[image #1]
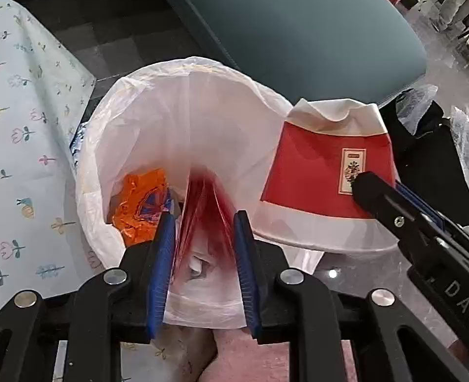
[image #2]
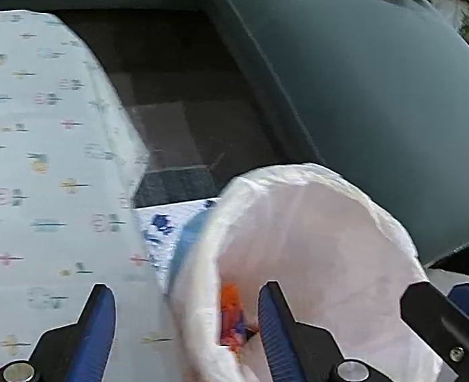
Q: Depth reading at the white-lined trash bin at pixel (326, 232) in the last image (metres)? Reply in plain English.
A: Roughly 0.437 metres from the viewpoint.
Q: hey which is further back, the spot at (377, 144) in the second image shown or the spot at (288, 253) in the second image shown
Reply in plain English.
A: Farther: the spot at (377, 144) in the second image shown
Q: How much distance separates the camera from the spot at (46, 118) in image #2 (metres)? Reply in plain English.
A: The depth is 0.336 metres.
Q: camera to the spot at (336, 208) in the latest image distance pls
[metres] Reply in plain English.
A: Roughly 0.412 metres.
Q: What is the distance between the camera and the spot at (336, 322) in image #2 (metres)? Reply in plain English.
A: 0.470 metres, roughly.
